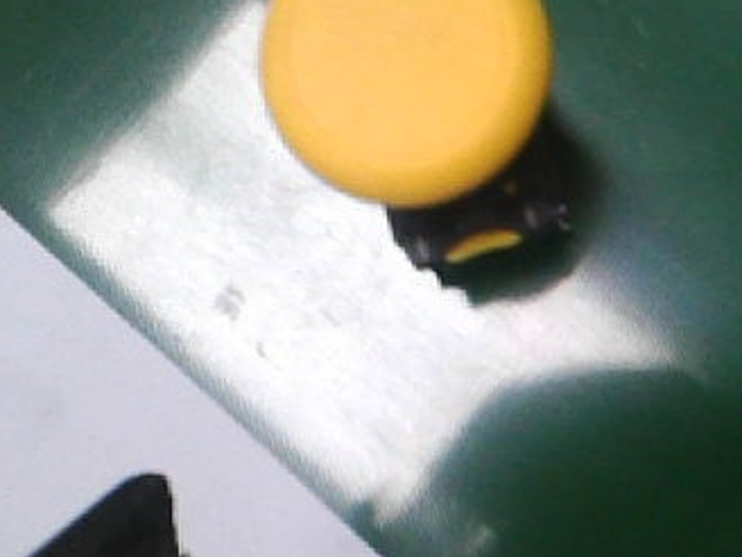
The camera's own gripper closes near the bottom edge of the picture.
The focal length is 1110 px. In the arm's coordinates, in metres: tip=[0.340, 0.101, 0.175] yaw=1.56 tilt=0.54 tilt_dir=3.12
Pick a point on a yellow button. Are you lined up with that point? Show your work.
Yellow button: pixel (410, 41)
Spot straight below the gripper: (540, 508)
Gap right in the image ≈ -0.016 m
Gap up in the image ≈ 0.063 m
Image right, in the arm's axes = (cos(yaw), sin(yaw)) = (cos(1.56), sin(1.56)) = (0.011, 1.000)
Image up, in the arm's axes = (-sin(yaw), cos(yaw)) = (-1.000, 0.011)
Move = gap right · image right + gap up · image up = -0.016 · (0.011, 1.000) + 0.063 · (-1.000, 0.011) = (-0.063, -0.015) m
New position = tip + move = (0.340, 0.101) + (-0.063, -0.015) = (0.277, 0.086) m
Length of the move = √((-0.063)² + (-0.015)²) = 0.065 m
Lined up (within 0.02 m)? 0.065 ≥ 0.02, so no
